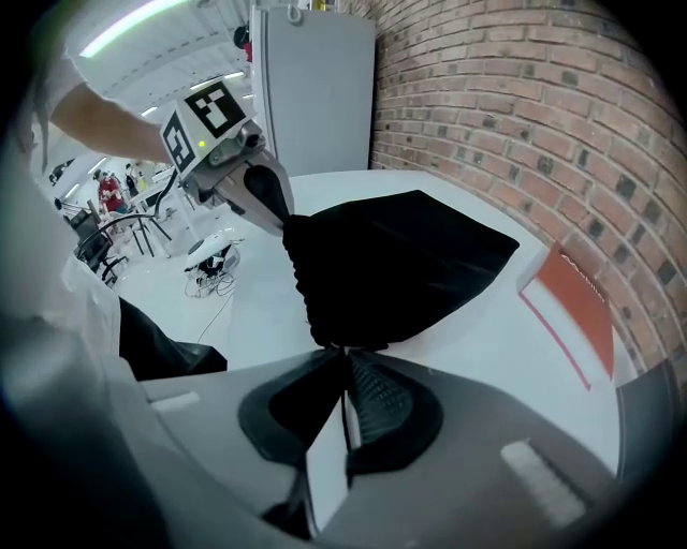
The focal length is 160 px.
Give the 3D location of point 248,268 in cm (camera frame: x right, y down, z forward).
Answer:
(-11.8, -0.4, 17.7)

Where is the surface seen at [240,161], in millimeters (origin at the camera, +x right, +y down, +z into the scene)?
(-126, -131, 151)

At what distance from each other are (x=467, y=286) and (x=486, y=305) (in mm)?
29

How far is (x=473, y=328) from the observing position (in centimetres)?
12.4

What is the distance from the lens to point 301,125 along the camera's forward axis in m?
0.57

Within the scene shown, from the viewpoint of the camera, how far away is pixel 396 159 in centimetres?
68.5

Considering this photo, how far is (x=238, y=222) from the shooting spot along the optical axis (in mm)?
1706

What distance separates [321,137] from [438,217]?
726mm

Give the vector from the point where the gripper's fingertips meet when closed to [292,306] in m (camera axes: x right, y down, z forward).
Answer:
(-0.043, -0.021, 0.036)

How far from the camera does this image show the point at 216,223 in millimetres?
1739

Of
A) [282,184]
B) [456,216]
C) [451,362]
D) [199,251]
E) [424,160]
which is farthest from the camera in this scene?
[199,251]

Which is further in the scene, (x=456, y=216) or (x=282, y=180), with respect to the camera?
(x=456, y=216)

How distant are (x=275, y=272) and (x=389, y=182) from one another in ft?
1.29

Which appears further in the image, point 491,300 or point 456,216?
point 456,216

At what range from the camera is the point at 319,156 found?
0.70 metres

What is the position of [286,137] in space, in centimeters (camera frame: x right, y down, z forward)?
(-27.7, -60.7, 58.6)

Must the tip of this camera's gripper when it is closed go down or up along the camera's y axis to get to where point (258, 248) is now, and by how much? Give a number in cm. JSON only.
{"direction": "up", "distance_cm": 8.5}

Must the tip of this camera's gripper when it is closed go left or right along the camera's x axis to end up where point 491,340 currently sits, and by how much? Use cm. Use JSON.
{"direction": "right", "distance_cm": 13.9}

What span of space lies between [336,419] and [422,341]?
0.09 meters

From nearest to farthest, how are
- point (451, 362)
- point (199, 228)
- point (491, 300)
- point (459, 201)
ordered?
point (451, 362)
point (491, 300)
point (459, 201)
point (199, 228)

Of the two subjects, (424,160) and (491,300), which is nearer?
(491,300)

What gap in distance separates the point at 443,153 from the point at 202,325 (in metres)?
1.45

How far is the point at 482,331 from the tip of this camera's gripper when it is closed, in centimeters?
13.4

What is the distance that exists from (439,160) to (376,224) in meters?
0.51

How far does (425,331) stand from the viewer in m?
0.12

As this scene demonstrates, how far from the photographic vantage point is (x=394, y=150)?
67.8 centimetres

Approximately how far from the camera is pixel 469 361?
4.07 inches
